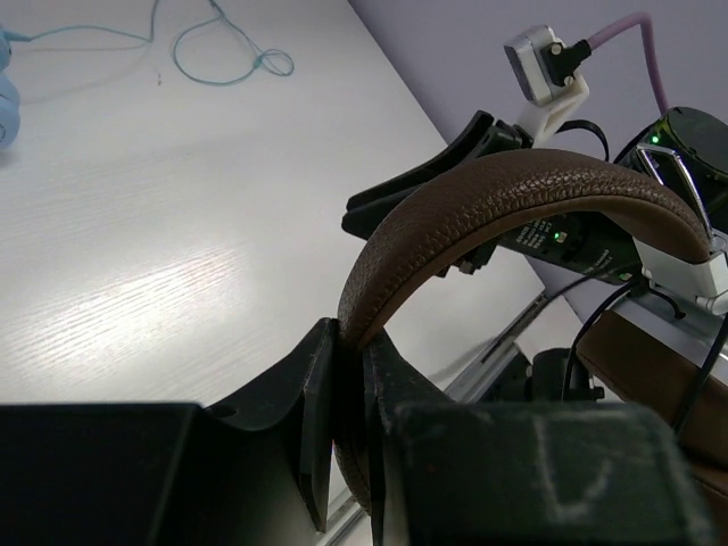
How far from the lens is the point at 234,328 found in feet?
1.487

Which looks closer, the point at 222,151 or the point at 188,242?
the point at 188,242

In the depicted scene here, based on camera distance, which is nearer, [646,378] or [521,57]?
[646,378]

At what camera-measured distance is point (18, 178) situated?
399 millimetres

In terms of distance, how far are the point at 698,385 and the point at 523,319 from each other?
23.09 inches

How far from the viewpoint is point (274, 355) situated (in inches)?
18.31

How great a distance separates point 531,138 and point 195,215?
1.163ft

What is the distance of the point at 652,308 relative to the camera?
0.559 feet

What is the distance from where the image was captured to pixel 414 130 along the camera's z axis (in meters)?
0.773

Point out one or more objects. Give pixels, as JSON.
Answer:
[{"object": "band", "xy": [512, 199]}]

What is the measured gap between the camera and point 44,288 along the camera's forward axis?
37.5 cm

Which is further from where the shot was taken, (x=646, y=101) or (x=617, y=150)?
(x=617, y=150)

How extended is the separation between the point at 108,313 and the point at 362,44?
2.120ft

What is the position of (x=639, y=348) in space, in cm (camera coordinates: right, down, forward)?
(10.3, 2.6, 16.7)

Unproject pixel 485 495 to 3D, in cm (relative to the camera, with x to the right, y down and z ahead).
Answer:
(0.8, 1.5, 3.0)

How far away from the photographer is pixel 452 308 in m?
0.637

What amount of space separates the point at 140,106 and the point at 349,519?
0.496m

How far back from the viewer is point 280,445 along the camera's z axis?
0.210ft
